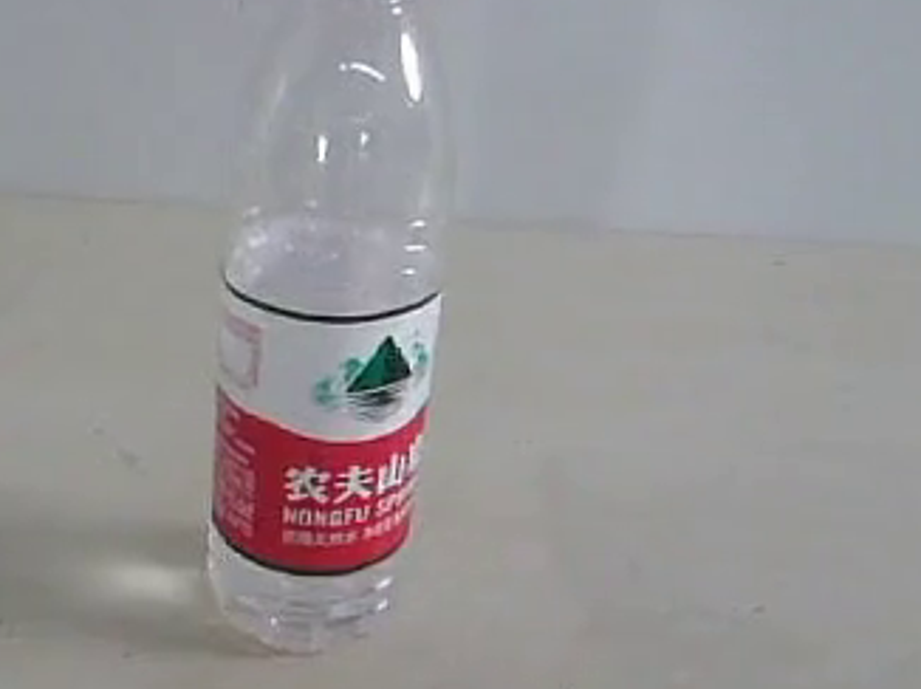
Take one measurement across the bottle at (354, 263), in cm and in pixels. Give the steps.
Actual size ≈ 5.8 cm
Edges: (228, 251), (439, 272)
Size in the image = √((439 − 228)² + (272 − 251)²) = 212 px
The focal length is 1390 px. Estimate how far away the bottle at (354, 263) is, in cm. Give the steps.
Distance from the camera = focal length × actual size / size in the image = 1390 × 5.8 / 212 = 38.0 cm
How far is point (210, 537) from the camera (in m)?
0.447
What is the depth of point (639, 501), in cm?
52.3
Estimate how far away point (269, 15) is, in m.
0.641
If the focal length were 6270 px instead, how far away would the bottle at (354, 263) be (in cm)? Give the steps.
Distance from the camera = focal length × actual size / size in the image = 6270 × 5.8 / 212 = 171.5 cm
